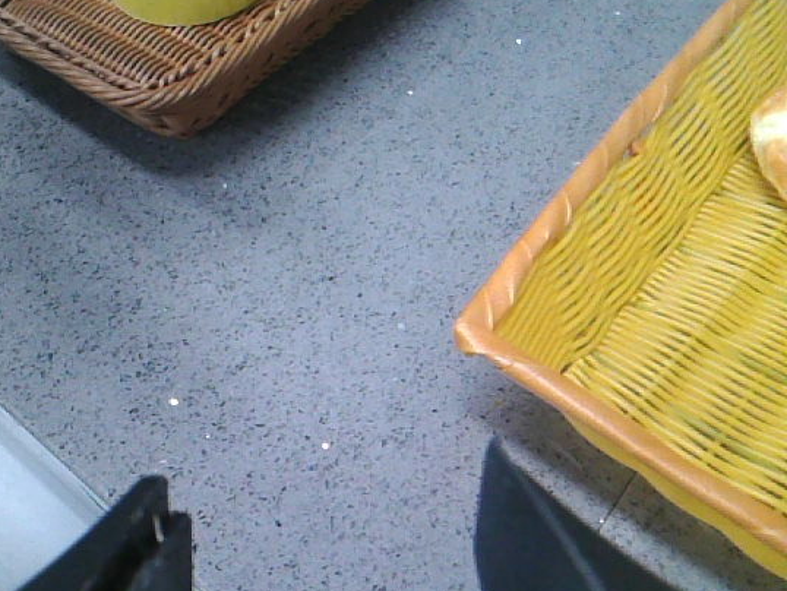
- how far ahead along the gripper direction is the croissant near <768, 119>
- 10.8 inches
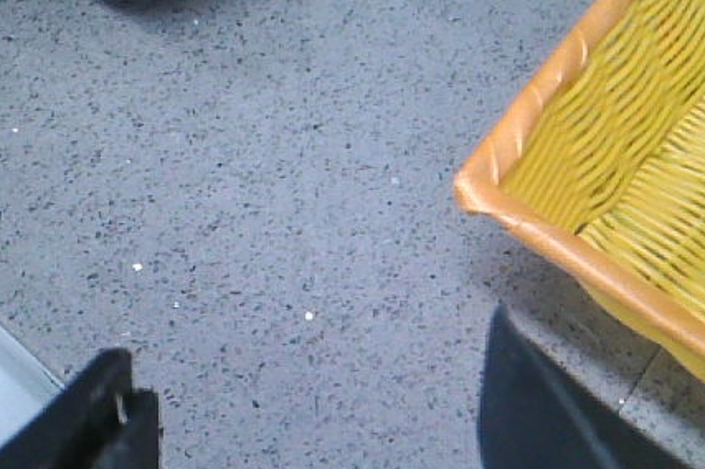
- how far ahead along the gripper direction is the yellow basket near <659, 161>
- 8.5 inches
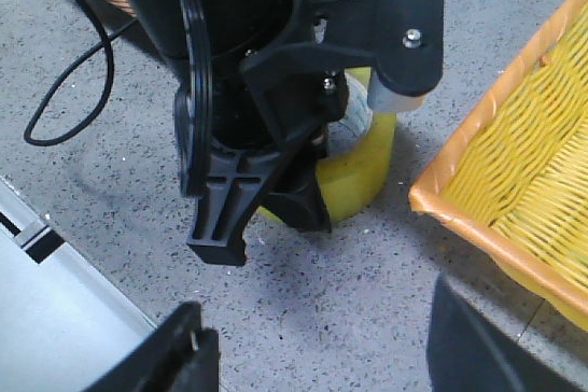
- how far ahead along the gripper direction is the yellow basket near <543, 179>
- 8.6 inches
